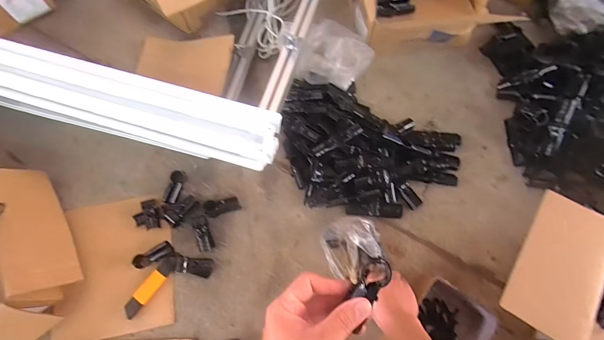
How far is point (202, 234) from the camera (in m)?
0.683
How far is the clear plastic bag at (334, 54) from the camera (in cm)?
82.0
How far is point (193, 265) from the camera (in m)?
0.656
